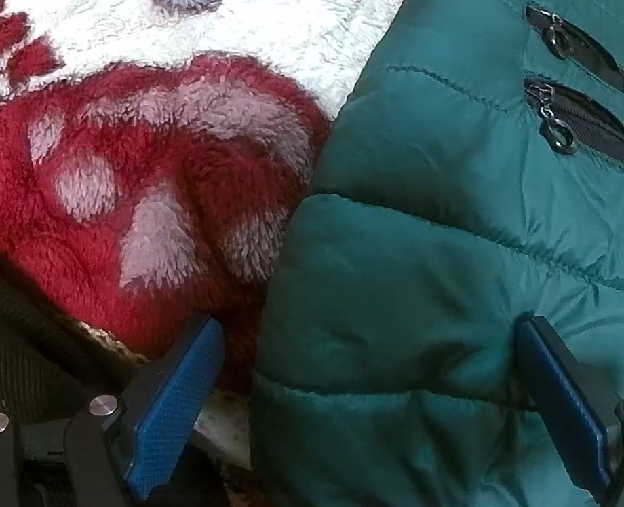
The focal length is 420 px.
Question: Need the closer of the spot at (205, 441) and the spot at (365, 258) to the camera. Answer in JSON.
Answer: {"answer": "spot at (365, 258)"}

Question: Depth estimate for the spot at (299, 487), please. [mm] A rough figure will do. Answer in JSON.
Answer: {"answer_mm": 84}

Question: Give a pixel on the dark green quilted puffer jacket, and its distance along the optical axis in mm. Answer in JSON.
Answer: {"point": [544, 193], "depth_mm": 100}

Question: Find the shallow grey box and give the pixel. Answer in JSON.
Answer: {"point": null}

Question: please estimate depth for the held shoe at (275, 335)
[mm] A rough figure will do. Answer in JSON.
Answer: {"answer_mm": null}

